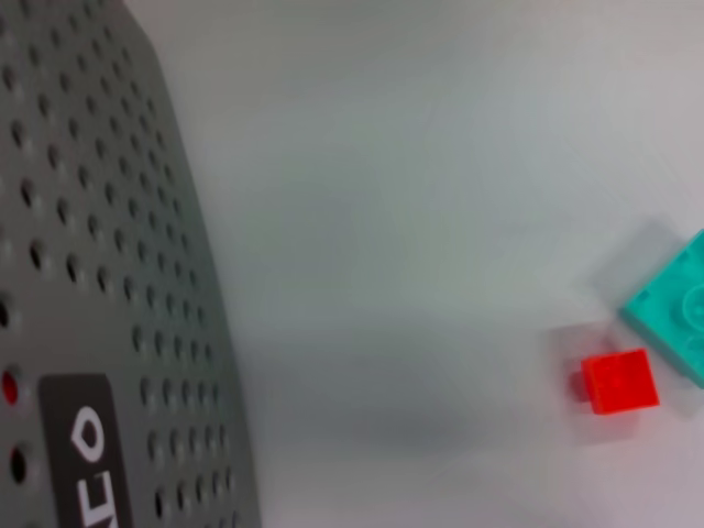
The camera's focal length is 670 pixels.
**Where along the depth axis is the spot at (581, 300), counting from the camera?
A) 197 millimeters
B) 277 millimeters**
A)

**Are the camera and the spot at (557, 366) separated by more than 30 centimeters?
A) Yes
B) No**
B)

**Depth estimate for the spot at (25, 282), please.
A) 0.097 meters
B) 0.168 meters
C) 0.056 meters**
A)

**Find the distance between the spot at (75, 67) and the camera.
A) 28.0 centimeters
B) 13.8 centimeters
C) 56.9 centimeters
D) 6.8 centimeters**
B)

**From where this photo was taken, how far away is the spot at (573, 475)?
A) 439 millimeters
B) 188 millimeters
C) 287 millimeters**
B)

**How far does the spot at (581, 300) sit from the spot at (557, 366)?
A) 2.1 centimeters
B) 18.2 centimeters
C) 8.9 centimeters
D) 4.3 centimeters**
A)

